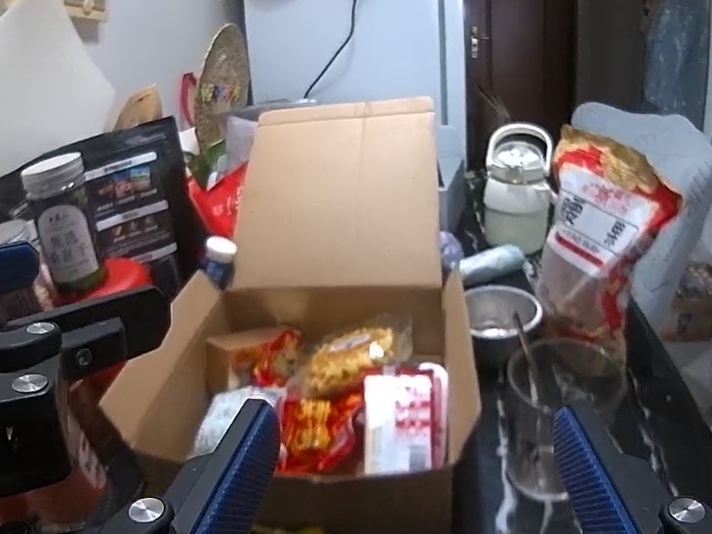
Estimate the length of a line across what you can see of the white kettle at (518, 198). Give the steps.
Real size ≈ 19.1 cm
Edges: (518, 123), (518, 246)
Size in pixels = 246 - 123 = 123 px
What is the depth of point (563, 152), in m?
0.512
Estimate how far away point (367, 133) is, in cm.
59.3
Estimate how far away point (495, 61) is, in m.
3.716
